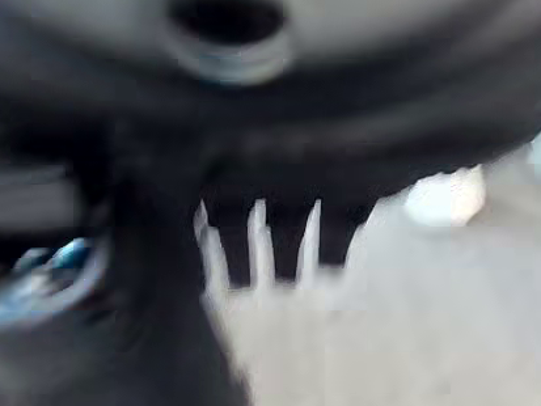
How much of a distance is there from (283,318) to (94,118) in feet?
2.324

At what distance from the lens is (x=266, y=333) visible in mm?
713

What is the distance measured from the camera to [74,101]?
0.051 m

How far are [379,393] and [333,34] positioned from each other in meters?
0.668

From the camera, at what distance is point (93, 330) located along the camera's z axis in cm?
5.3

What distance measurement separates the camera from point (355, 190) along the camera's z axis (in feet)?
0.237

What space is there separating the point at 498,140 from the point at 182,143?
0.164ft

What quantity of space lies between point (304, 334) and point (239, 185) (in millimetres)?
672

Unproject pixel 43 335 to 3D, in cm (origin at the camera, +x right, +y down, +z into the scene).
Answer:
(-3.0, 1.7, 5.1)

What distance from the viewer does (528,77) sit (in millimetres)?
57

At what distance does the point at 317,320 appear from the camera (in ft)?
2.306

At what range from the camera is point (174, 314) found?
0.061m

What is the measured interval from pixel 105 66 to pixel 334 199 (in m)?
0.042

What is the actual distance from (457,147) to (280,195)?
0.030 meters

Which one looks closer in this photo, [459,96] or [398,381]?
[459,96]

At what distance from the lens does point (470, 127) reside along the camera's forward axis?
63mm

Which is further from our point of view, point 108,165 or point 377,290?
point 377,290

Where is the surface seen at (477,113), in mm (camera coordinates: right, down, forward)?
(31, -13, 61)

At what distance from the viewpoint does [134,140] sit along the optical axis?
2.22 inches

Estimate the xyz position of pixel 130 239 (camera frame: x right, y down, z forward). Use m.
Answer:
(-0.020, 0.005, 0.058)
